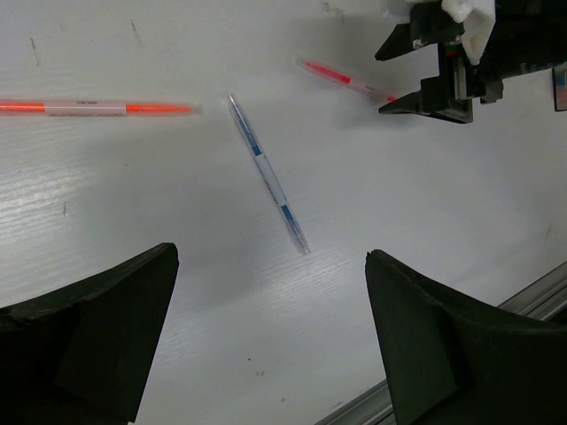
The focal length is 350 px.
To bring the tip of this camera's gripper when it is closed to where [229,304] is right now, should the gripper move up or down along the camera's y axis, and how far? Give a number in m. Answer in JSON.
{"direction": "down", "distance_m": 0.058}

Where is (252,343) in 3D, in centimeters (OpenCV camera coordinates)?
(-2.8, 11.4, 30.8)

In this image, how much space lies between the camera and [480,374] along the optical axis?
0.063 meters

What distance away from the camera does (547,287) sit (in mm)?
524

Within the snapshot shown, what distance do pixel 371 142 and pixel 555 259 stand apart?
0.398 m

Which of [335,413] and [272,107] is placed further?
[335,413]

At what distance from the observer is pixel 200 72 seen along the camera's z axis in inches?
10.49

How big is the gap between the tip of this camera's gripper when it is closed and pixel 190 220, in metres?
0.142

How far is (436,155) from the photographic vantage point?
39.0cm

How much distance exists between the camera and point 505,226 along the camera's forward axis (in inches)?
18.15

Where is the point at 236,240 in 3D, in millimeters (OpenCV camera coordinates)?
(-40, 21, 292)

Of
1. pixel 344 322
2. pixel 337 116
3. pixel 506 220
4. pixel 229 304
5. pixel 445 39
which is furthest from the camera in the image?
pixel 506 220

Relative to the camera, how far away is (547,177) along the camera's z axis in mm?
496

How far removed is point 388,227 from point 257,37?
0.222m

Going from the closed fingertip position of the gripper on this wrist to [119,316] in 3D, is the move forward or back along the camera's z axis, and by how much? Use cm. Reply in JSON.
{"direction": "back", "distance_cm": 5.0}

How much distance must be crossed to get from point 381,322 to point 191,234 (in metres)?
0.186

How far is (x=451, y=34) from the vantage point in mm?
176

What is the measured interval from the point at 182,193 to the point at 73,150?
0.078 meters

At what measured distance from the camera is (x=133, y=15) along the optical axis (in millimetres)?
242

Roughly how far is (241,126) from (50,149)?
0.443 ft

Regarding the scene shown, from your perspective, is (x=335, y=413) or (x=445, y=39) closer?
(x=445, y=39)

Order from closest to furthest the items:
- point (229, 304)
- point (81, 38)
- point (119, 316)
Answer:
point (119, 316), point (81, 38), point (229, 304)

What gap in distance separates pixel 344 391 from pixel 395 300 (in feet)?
0.978

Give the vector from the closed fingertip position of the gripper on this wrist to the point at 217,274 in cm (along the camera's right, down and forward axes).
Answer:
(-4.8, 3.2, 13.8)

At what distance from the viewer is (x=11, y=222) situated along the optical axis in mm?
222

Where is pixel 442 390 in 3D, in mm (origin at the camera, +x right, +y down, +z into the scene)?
(36, 39, 77)

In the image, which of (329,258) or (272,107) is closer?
(272,107)
